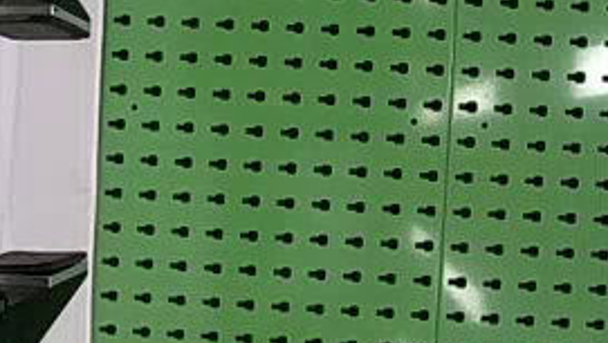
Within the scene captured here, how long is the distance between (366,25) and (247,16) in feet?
0.549

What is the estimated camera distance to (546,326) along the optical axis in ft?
2.289

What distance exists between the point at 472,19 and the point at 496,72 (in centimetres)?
8.3

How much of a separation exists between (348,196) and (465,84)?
8.90 inches

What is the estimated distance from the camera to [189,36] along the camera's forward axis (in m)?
0.674

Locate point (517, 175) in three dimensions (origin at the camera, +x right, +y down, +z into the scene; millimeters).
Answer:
(298, 6, 683)

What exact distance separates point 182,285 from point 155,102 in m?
0.266

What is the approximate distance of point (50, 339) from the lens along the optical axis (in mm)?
701

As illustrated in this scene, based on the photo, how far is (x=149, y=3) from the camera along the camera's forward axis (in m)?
0.672

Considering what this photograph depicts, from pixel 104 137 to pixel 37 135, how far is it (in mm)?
87

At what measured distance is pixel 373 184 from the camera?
68.7 centimetres

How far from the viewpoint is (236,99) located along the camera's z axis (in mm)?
680

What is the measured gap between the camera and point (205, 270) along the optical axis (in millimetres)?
699

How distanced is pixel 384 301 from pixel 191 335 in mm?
280

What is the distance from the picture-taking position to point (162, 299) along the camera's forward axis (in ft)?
2.301

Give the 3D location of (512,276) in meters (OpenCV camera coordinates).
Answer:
(0.294, 0.148, 0.694)

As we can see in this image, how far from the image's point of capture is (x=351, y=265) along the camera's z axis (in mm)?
696

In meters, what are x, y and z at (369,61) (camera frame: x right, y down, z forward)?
(0.091, -0.155, 0.676)
